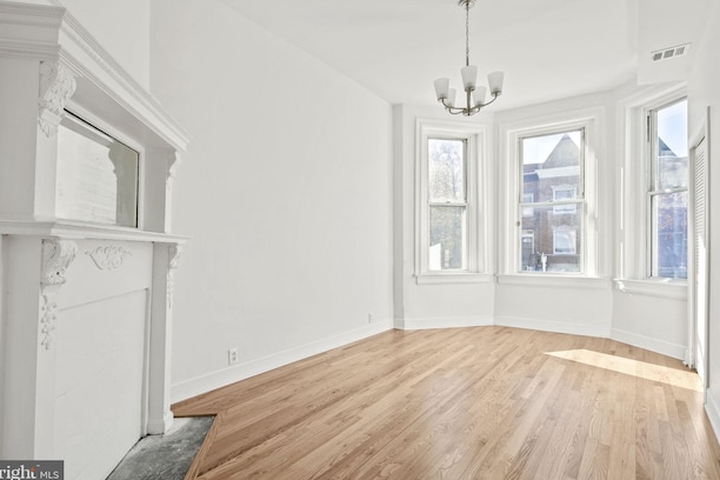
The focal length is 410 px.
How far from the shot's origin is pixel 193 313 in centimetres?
286

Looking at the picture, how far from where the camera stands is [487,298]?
17.8ft

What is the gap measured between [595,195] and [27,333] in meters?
5.29

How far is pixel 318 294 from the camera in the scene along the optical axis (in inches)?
158

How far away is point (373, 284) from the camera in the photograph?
16.0 feet

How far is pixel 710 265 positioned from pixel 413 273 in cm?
302

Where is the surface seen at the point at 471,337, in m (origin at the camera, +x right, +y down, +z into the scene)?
(1.28, 1.11, 4.69)

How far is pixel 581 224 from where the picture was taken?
4.96 metres

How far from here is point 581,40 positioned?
3.56 meters

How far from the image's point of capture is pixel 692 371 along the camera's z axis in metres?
3.46

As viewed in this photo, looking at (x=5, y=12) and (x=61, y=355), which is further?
(x=61, y=355)

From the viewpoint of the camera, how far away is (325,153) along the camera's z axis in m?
4.13

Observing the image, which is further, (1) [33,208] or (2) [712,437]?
(2) [712,437]

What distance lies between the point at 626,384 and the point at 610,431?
3.30ft

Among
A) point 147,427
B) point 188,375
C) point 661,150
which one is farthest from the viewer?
point 661,150

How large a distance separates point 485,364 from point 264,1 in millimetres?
3496

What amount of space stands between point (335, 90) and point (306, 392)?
3.02 metres

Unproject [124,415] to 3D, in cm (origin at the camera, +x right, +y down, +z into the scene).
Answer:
(-116, 86, 201)

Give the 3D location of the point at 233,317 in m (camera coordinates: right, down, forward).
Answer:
(-0.98, 0.59, 3.14)

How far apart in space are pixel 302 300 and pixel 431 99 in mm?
2981

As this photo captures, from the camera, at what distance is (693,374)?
3.36 meters

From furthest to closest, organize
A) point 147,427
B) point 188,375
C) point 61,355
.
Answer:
point 188,375, point 147,427, point 61,355

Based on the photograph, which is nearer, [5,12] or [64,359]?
[5,12]
